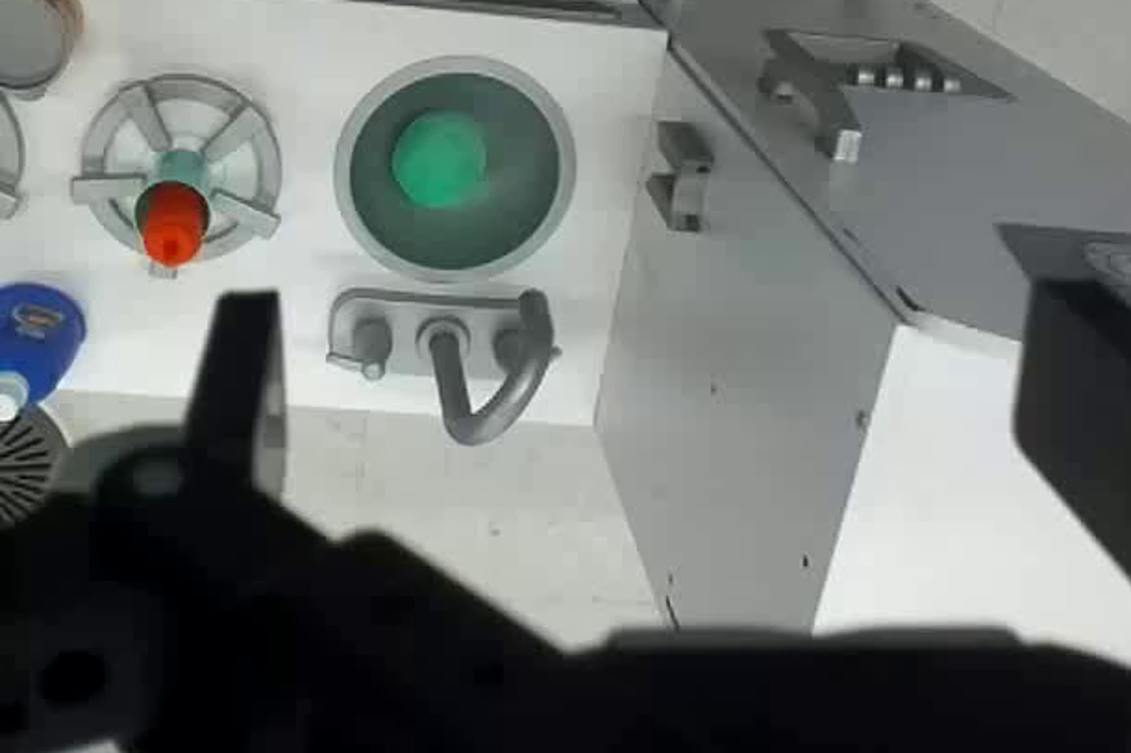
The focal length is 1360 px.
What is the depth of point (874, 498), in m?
0.61
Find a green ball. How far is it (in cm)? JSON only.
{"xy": [443, 152], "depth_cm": 93.8}
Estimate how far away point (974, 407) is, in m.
0.59
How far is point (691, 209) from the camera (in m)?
0.83
